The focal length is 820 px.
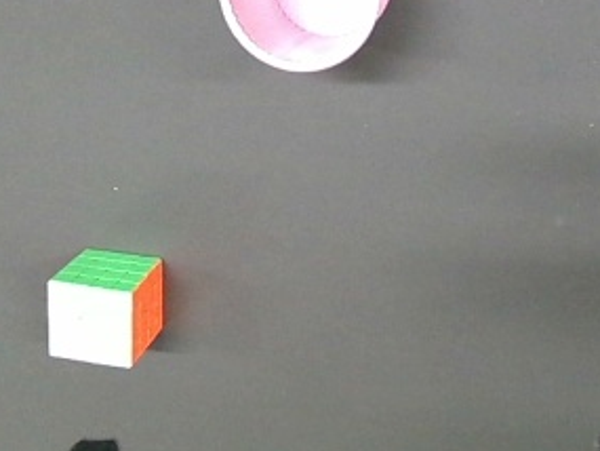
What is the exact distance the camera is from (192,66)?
57.4 cm

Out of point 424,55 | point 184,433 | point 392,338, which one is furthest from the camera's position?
point 184,433

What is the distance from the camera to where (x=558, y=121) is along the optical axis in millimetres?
530

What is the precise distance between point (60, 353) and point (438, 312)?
27.1cm

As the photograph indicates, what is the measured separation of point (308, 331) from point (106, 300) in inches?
5.83

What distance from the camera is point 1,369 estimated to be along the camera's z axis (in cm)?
70.2

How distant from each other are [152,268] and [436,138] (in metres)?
0.228

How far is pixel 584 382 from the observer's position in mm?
593

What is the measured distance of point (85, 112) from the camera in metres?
0.604

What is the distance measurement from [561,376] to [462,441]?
0.313ft

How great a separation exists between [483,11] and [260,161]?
0.617 ft

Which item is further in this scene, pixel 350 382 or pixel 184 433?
pixel 184 433

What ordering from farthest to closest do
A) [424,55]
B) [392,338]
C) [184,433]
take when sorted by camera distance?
[184,433] > [392,338] > [424,55]

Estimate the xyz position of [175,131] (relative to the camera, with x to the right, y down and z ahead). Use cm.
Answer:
(-8.6, -6.7, 59.4)

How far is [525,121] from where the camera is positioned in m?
0.535

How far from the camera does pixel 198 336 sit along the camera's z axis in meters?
0.651

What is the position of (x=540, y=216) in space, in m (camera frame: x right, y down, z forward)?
(0.168, -0.006, 0.556)

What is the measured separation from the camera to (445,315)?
1.964 feet

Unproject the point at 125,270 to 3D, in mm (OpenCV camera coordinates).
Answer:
(-123, 32, 611)

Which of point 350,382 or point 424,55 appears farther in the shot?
point 350,382

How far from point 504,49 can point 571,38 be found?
0.044m

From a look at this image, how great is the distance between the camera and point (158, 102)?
589mm

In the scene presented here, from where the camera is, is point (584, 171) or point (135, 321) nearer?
point (584, 171)
